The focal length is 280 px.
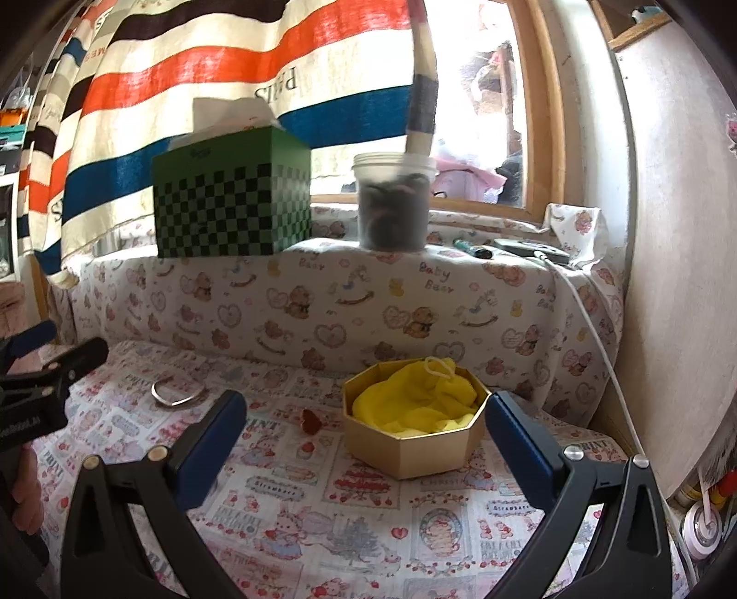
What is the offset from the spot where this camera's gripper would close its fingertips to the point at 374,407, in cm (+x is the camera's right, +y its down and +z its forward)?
(0.5, 4.8, 10.7)

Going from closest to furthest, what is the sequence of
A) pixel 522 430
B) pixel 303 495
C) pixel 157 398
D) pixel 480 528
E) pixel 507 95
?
pixel 522 430 → pixel 480 528 → pixel 303 495 → pixel 157 398 → pixel 507 95

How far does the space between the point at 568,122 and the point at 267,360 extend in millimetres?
564

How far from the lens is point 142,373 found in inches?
10.71

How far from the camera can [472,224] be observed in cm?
35.7

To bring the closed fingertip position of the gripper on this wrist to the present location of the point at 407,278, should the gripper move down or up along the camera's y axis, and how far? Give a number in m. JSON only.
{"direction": "up", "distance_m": 0.068}

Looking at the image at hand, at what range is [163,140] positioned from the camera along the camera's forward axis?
253mm

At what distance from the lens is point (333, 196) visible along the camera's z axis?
40.9 centimetres

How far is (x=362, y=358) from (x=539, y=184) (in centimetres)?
38.4

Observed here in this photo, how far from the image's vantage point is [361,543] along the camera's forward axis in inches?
5.16

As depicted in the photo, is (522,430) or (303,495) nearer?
(522,430)

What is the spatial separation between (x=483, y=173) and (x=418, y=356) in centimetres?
34.1

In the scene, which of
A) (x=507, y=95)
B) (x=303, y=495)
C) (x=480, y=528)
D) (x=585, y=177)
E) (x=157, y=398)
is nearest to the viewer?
(x=480, y=528)

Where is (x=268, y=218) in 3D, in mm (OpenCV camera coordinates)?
(-96, -90, 252)

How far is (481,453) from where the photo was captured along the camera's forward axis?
20.4 centimetres

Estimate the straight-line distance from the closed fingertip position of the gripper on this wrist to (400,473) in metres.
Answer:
0.097

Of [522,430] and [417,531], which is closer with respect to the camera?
[522,430]

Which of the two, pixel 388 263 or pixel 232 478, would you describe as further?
pixel 388 263

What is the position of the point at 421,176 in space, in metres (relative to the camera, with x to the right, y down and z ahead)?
(0.056, -0.138, 0.263)

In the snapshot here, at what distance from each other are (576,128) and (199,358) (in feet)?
2.136

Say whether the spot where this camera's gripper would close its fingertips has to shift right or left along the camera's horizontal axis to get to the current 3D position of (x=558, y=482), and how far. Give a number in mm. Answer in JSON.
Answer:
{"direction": "right", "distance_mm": 51}

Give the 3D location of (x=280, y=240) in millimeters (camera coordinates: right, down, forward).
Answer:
(-90, -74, 280)

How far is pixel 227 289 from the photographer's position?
0.310m

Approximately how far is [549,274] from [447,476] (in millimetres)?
225

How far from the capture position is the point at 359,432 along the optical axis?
19.3cm

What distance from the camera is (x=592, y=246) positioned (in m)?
0.257

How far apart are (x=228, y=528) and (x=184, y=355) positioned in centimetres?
27.1
